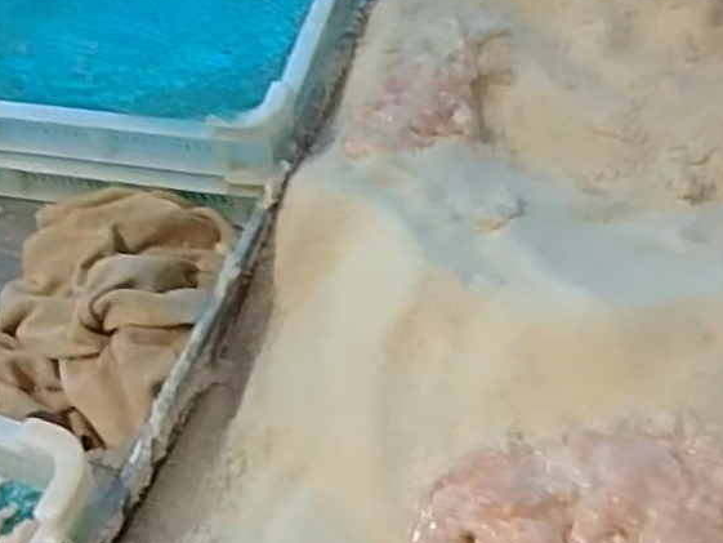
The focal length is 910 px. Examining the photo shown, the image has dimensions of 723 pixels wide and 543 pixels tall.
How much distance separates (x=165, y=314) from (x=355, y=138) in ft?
0.633

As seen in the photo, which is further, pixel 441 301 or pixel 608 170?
pixel 608 170

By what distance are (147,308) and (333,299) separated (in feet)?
0.401

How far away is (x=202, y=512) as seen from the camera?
0.542 m

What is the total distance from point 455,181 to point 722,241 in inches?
7.19

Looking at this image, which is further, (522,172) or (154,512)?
(522,172)

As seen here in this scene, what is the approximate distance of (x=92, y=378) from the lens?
0.588 metres

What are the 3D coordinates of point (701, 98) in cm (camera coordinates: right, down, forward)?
(26.0, -13.2, 70.2)

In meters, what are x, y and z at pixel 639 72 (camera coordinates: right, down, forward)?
(0.221, -0.157, 0.727)

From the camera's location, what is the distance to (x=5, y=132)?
2.281 feet

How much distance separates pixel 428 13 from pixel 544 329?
338mm

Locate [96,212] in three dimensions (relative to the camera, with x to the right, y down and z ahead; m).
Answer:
(-0.200, -0.044, 0.681)

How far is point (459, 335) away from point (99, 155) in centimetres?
32.0

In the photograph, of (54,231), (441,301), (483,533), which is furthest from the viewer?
(54,231)

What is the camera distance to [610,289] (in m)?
0.542

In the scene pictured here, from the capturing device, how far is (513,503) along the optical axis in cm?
48.7

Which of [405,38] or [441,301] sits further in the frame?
[405,38]

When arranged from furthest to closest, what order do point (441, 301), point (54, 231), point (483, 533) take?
point (54, 231), point (441, 301), point (483, 533)

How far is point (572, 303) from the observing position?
1.773 ft

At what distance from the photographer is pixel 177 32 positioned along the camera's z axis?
78.4 cm

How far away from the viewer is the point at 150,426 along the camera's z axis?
1.738ft

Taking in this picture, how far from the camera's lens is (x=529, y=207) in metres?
0.648

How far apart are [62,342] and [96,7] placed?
0.346 m
